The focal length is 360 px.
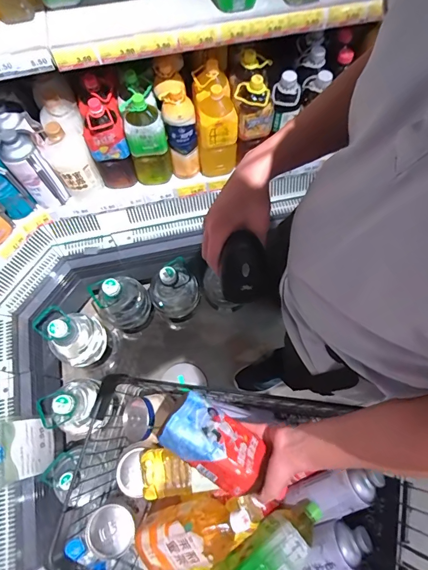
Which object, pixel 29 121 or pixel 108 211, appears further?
pixel 108 211

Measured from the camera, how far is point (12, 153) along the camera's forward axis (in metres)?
0.961

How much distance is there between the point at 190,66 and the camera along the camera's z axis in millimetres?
1082

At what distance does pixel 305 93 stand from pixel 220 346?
93.4 cm

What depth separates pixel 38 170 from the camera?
987mm

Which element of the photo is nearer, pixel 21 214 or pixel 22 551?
pixel 22 551

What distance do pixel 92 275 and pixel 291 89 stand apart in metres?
0.855

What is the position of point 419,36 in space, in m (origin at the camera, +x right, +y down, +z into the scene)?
(0.130, -0.157, 0.227)

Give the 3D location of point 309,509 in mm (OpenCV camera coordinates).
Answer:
(181, 427, 685)

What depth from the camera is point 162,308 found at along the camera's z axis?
1325 mm

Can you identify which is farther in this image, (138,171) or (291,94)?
(138,171)

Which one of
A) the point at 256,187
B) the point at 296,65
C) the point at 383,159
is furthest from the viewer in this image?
the point at 296,65

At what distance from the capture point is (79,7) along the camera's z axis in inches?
34.26

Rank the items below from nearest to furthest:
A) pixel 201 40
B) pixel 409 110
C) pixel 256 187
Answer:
pixel 409 110 < pixel 256 187 < pixel 201 40

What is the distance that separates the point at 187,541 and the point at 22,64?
103.4cm

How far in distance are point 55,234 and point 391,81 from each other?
3.852ft

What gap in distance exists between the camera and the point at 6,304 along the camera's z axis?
1157 millimetres

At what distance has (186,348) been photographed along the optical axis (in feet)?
4.763

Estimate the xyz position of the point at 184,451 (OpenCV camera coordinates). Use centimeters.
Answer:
(-4.6, 26.3, 56.9)

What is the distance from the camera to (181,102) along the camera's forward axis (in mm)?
941

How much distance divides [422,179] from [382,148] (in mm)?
55

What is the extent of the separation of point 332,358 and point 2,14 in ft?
3.439

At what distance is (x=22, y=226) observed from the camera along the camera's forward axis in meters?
1.149
